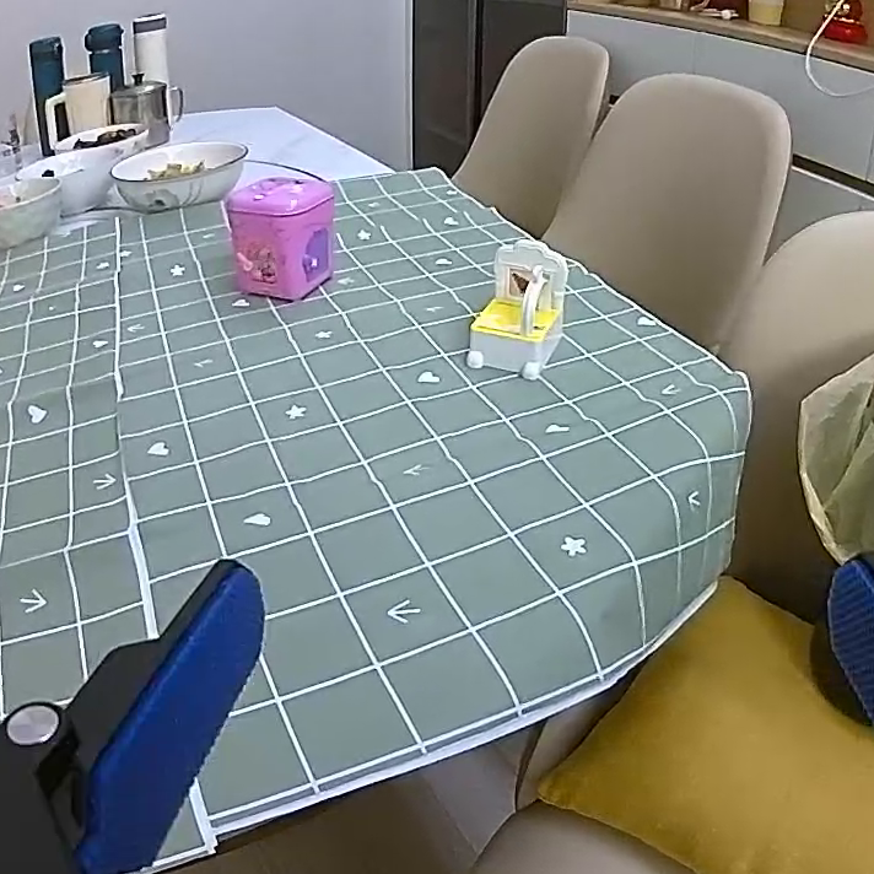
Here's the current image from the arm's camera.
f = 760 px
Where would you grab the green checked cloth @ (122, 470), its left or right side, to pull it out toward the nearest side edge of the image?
left

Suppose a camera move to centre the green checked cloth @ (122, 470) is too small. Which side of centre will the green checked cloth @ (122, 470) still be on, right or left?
left

